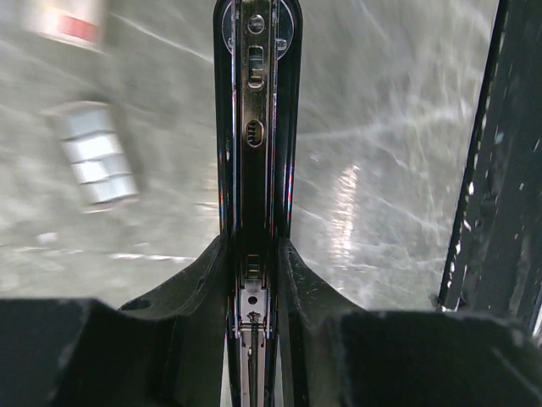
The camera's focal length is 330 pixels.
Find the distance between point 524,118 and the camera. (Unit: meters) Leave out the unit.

0.186

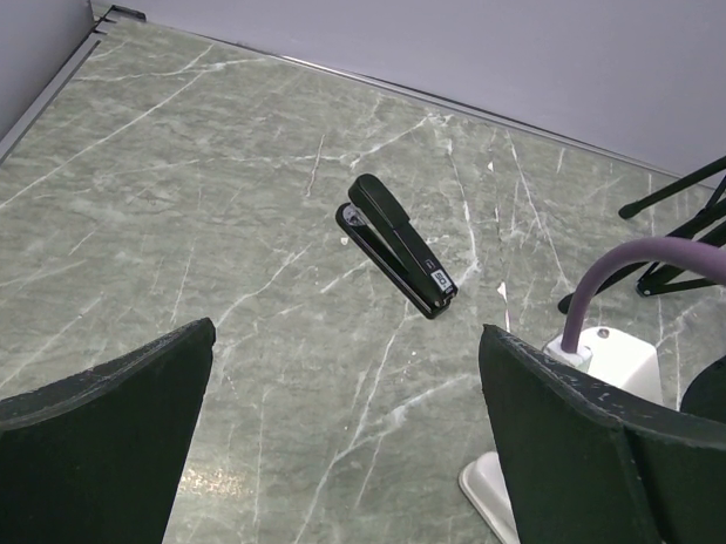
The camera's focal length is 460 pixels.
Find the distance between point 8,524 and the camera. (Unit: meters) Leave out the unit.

0.066

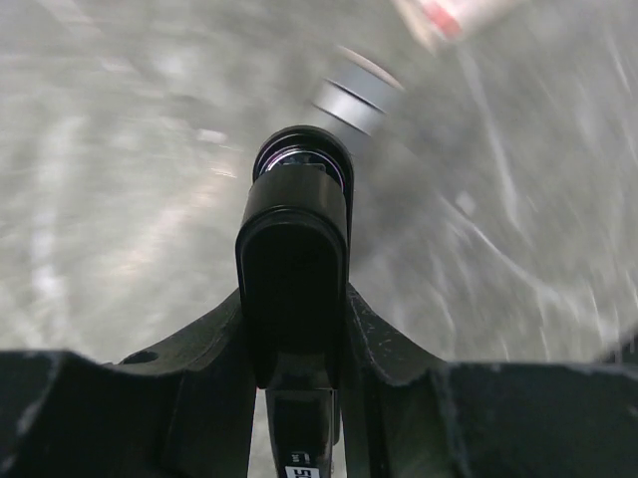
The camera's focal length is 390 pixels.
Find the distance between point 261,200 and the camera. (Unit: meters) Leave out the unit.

0.100

